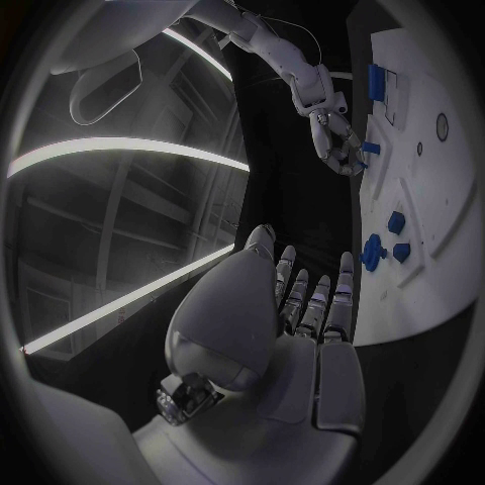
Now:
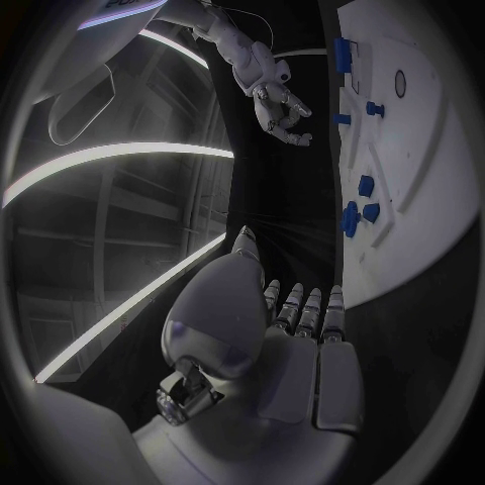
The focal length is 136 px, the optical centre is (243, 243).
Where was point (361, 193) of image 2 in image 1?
[390, 229]
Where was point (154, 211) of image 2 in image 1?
[165, 211]
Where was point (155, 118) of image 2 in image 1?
[175, 120]
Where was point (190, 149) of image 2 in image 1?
[207, 156]
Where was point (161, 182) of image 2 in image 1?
[175, 183]
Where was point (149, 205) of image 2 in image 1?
[160, 204]
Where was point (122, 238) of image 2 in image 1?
[131, 232]
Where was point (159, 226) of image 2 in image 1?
[168, 227]
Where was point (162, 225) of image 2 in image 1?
[171, 226]
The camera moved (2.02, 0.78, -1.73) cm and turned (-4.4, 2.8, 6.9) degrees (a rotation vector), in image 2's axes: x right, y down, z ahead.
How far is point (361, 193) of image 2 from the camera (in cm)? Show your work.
Match in image 1: (390, 229)
Lens distortion: too large to triangulate
Depth ≈ 12.8 cm
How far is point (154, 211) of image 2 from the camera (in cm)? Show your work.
Match in image 1: (165, 211)
Lens distortion: too large to triangulate
Depth ≈ 198.3 cm
